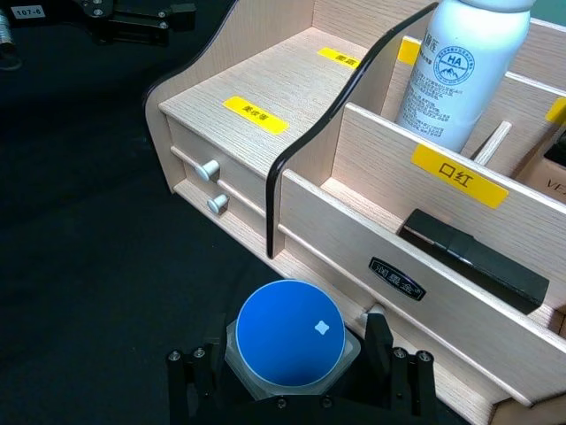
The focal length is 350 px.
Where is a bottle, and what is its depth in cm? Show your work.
Location: (474, 37)
Edge pixels: (423, 41), (501, 79)
Size in the image = √((501 − 423)² + (79 − 41)²) = 87 px
Actual size ≈ 4.2 cm
Depth = focal length × actual size ÷ size in the image = 350 × 4.2 ÷ 87 = 16.9 cm
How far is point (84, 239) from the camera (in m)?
0.264
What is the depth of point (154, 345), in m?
0.217
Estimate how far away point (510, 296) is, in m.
0.179
